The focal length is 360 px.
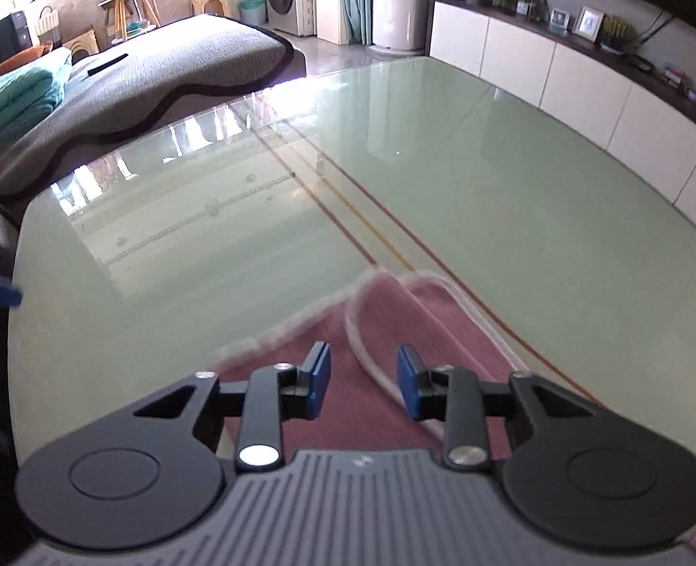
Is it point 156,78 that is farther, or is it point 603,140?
point 603,140

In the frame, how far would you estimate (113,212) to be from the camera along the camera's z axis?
24.1 centimetres

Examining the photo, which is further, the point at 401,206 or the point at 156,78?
the point at 156,78

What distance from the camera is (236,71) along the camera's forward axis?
0.727 m

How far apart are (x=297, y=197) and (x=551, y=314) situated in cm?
18.0

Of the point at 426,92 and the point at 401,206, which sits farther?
the point at 426,92

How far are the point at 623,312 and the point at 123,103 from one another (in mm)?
928

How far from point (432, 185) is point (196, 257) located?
0.555 feet

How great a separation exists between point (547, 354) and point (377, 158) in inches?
7.53

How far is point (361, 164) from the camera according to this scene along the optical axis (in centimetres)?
26.6

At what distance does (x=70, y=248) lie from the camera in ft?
0.715

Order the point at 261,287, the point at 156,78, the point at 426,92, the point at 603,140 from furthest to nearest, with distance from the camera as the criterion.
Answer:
the point at 603,140
the point at 156,78
the point at 426,92
the point at 261,287

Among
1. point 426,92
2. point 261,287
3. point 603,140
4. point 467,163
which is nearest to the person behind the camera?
point 261,287

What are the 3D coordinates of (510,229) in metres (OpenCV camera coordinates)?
(0.109, -0.036, 0.221)

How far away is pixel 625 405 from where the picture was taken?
14.3cm

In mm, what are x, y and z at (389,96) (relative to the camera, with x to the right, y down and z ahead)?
(43, -201, 348)

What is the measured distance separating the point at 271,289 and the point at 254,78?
78.9 centimetres

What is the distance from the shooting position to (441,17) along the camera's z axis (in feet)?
4.950

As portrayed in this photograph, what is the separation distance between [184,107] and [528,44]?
144.4 cm

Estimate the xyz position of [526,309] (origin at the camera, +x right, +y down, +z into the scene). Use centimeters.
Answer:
(9.9, 1.5, 18.1)

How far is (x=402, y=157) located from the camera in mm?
271

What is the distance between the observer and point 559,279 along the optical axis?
0.636 ft

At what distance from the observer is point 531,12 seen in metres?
1.254
